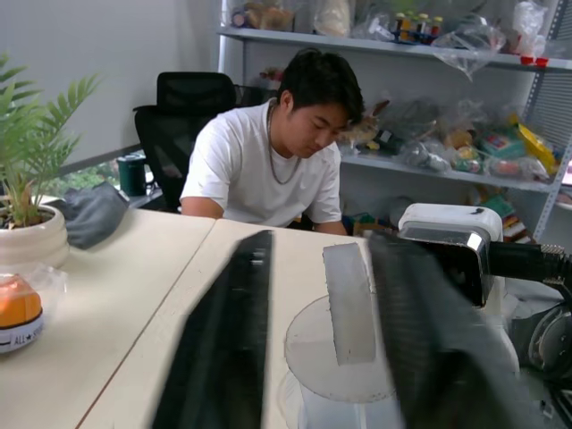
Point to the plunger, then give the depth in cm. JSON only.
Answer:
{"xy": [349, 304], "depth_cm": 9.3}

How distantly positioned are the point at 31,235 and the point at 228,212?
1.933 ft

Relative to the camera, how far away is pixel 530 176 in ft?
4.612

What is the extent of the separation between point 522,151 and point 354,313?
1680 mm

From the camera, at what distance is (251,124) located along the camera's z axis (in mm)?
933

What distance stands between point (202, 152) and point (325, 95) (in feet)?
1.094

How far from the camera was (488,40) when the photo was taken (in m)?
1.277

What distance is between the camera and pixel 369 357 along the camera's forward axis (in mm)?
108

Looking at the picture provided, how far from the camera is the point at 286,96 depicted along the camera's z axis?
862 mm

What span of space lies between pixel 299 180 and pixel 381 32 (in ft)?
2.607

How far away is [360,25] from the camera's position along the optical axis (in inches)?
55.76

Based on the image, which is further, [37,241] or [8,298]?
[37,241]

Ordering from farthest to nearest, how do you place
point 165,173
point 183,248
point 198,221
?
point 165,173 → point 198,221 → point 183,248

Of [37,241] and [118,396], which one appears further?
[37,241]

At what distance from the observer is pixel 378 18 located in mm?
1387

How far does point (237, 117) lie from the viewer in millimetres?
935

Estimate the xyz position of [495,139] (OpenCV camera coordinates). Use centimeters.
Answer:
(89.2, -32.8, 147.7)

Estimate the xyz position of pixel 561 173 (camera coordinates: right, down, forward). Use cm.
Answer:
(108.9, -17.0, 136.5)
